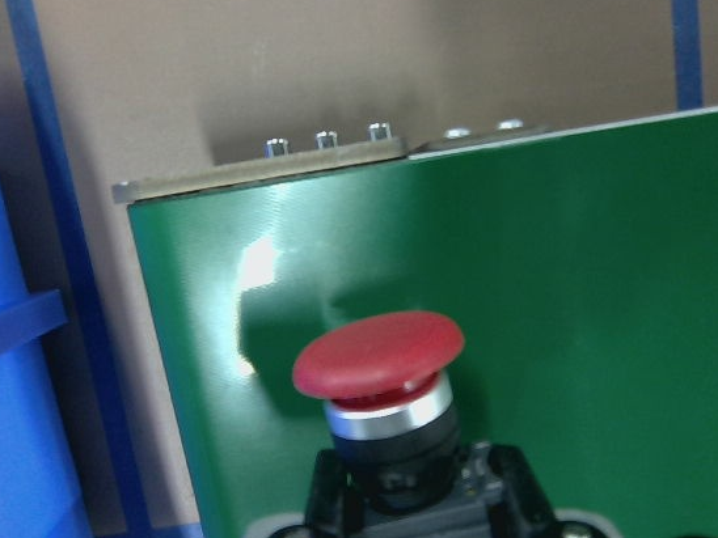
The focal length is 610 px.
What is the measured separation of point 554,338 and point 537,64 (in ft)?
0.359

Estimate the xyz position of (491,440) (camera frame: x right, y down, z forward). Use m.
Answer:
(0.039, 0.050, 0.178)

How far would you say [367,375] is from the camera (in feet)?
0.453

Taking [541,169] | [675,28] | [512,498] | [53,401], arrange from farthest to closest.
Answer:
[53,401] > [675,28] > [541,169] > [512,498]

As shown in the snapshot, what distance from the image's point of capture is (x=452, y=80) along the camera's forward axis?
225 mm

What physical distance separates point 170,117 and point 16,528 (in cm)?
15.2

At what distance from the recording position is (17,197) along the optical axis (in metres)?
0.236

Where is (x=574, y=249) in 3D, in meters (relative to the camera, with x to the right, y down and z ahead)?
(0.060, -0.005, 0.167)

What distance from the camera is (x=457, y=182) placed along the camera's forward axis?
0.538 ft

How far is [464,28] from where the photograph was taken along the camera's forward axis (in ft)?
0.728

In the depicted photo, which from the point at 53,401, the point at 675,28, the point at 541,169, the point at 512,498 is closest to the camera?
the point at 512,498

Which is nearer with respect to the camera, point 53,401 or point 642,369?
point 642,369

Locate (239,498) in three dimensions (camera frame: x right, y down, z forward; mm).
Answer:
(-35, 68, 182)

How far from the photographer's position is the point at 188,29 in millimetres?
224

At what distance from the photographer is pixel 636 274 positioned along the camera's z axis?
0.169 metres

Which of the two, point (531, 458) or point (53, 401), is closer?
point (531, 458)

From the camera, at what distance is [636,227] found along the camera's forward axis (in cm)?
16.6

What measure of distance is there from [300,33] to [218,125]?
0.046 m

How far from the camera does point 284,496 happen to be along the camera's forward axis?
0.595ft

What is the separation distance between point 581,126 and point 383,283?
0.371ft

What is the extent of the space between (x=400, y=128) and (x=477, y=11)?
0.051m

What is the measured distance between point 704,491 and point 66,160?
0.808ft

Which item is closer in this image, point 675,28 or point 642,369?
point 642,369
